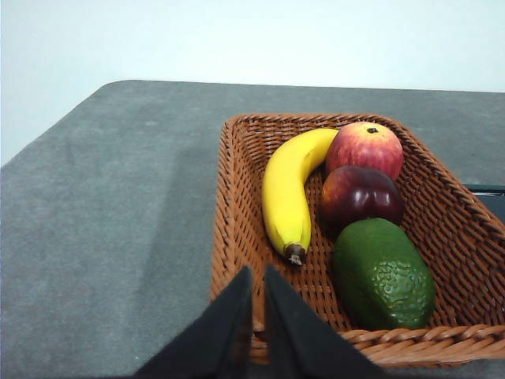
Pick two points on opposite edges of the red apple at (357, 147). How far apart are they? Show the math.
Physical size ≈ 6.4 cm
Opposite edges: (331, 145), (402, 153)
Size in pixels = √((402 − 331)² + (153 − 145)²) = 71 px
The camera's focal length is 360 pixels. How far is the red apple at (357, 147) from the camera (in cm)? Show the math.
Depth = focal length × physical size ÷ size in pixels = 360 × 6.4 ÷ 71 = 32.5 cm
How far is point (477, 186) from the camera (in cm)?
39.6
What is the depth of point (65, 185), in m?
0.38
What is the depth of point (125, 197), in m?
0.36
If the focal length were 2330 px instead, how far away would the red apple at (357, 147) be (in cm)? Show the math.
Depth = focal length × physical size ÷ size in pixels = 2330 × 6.4 ÷ 71 = 210.0 cm
